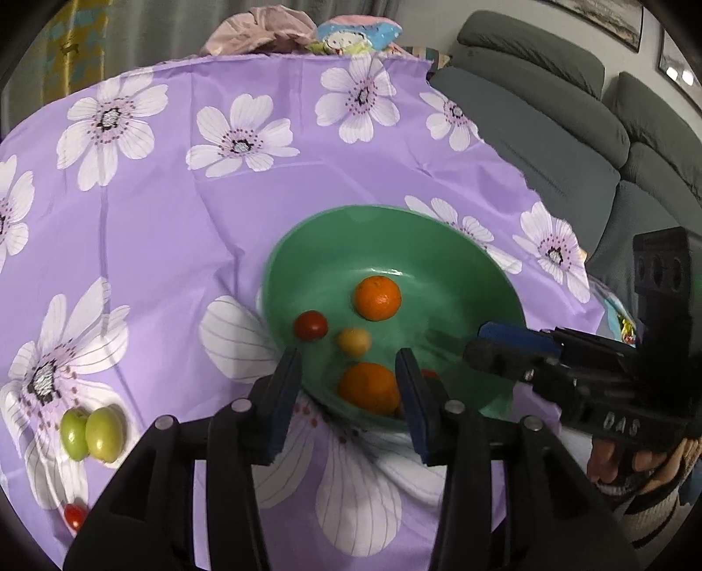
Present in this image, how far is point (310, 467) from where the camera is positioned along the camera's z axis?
14.3cm

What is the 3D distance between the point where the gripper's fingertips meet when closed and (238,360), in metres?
0.099

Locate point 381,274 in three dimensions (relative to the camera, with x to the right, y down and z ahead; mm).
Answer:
(31, -12, 278)

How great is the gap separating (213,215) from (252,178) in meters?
0.115

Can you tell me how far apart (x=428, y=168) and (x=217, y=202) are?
1.610 feet

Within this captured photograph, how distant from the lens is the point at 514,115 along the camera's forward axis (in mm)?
534

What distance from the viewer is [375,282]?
0.787 feet

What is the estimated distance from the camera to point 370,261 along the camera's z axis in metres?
0.274

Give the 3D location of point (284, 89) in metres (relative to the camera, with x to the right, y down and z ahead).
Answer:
(-0.146, -0.426, 0.456)

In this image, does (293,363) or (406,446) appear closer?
(293,363)

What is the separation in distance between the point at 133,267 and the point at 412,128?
0.673 m

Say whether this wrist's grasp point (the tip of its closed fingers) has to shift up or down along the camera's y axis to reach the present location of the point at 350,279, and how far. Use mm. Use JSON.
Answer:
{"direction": "up", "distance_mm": 42}

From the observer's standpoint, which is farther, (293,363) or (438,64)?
(438,64)

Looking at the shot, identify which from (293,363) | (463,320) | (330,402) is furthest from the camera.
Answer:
(463,320)

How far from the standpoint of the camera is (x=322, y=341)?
0.219m

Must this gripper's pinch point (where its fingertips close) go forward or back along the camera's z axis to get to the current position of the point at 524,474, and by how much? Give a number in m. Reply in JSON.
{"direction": "back", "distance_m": 0.084}

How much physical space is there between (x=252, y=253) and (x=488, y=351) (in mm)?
243

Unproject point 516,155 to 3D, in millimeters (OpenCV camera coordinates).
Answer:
(413, -327, 522)

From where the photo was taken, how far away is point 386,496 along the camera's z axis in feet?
0.413

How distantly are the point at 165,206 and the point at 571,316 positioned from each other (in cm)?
67.6

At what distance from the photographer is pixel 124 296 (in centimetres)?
20.3

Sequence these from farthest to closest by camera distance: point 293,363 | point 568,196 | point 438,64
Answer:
point 438,64
point 568,196
point 293,363

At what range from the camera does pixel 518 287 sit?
356 millimetres

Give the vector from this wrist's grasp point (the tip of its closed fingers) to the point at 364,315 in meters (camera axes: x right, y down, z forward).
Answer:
(0.012, -0.009, 0.109)

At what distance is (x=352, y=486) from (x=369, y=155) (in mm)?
606

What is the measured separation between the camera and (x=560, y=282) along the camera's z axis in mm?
406

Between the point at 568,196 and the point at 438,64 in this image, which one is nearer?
the point at 568,196
